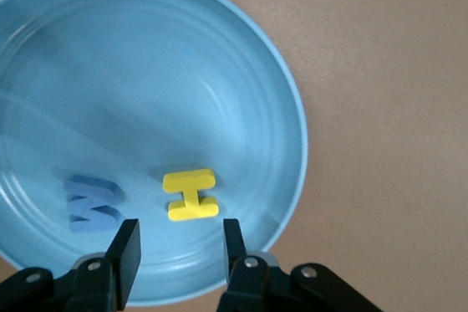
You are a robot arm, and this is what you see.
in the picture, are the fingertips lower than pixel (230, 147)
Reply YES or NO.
YES.
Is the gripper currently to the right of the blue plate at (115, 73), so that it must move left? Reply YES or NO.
YES.
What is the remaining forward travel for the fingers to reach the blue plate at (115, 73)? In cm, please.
2.7
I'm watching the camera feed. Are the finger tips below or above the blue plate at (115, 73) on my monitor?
Below.
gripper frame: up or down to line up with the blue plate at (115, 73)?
up
